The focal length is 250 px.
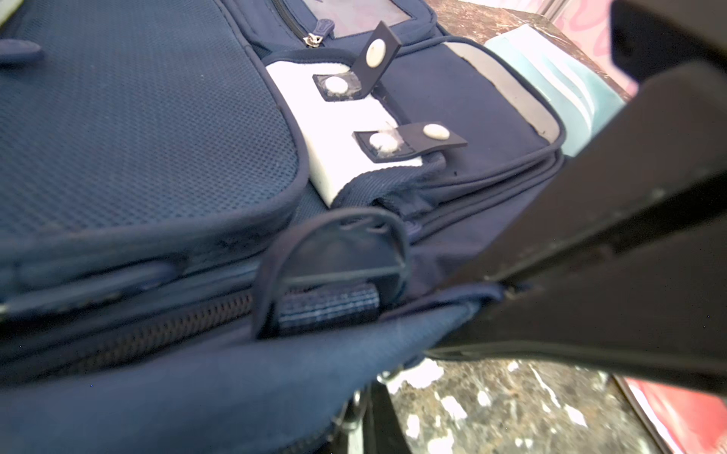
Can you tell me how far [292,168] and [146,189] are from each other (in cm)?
4.1

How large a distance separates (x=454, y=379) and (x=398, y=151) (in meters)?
0.13

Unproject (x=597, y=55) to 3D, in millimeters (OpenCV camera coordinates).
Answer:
(504, -330, 525)

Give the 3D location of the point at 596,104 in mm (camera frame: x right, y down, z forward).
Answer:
(236, -111, 247)

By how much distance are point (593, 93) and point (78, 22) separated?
1.252 feet

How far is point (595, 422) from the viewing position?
0.16 metres

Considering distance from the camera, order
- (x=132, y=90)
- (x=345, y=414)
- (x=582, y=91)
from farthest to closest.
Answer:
(x=582, y=91)
(x=132, y=90)
(x=345, y=414)

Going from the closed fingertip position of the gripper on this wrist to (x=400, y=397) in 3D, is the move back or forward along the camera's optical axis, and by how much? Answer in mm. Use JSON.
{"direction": "forward", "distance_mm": 44}

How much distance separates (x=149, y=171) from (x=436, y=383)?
16.2 centimetres

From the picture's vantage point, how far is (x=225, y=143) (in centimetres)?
8.5

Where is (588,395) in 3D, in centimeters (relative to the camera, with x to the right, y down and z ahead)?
(15.3, 10.3, 16.5)

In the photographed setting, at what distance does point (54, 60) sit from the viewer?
0.291 ft

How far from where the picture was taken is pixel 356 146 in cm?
11.1

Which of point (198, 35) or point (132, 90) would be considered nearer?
point (132, 90)

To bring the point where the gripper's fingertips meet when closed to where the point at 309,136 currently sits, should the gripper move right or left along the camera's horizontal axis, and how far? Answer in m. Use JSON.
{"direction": "left", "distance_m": 0.019}

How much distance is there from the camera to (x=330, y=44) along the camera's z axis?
0.575ft

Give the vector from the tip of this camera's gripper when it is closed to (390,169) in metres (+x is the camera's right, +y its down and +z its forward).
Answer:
(0.015, -0.072, 0.008)

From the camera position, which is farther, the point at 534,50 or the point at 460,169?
the point at 534,50

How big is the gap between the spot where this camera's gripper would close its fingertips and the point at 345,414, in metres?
0.03

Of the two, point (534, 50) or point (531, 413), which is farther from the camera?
point (534, 50)

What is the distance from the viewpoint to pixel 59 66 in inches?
3.45

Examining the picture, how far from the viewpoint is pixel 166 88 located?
9.3 cm

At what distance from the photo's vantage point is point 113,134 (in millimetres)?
74

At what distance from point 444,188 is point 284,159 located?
0.07 metres

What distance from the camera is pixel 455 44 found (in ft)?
0.76

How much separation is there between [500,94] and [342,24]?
0.13 metres

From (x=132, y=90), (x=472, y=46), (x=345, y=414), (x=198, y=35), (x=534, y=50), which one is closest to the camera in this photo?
(x=345, y=414)
